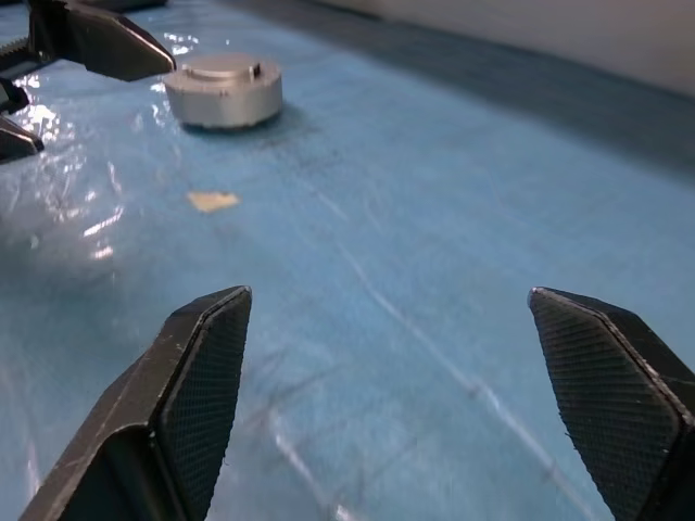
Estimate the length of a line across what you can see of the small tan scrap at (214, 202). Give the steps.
Physical size ≈ 3.0 cm
Endpoints: (190, 202), (239, 202)
Size in the image = 239 - 190 = 49 px
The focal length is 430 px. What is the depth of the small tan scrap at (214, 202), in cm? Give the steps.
Depth = focal length · physical size / size in the image = 430 · 3.0 / 49 = 26.3 cm
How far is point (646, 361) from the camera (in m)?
0.067
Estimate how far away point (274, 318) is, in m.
0.195
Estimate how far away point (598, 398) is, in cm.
7.6
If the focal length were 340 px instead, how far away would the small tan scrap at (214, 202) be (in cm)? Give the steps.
Depth = focal length · physical size / size in the image = 340 · 3.0 / 49 = 20.8 cm
